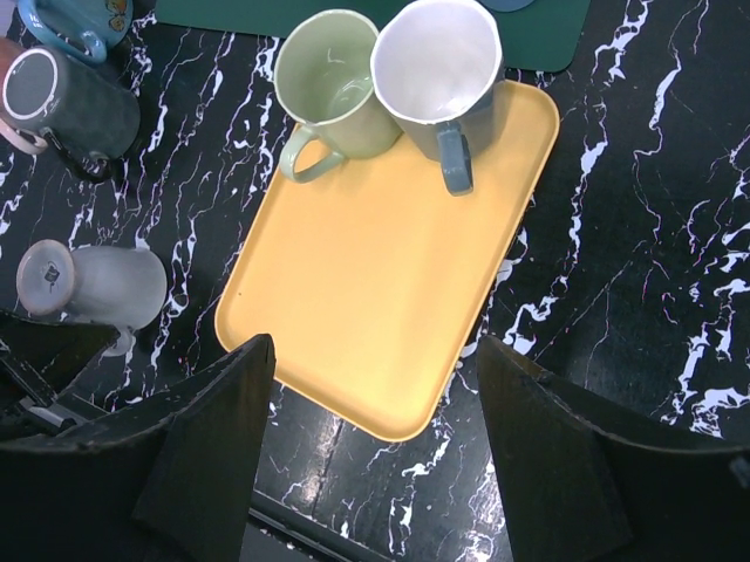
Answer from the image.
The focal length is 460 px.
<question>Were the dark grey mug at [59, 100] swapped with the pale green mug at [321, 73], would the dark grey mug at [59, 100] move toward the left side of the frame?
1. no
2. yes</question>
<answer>1</answer>
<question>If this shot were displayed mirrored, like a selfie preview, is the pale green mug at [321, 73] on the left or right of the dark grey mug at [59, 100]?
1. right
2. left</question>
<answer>2</answer>
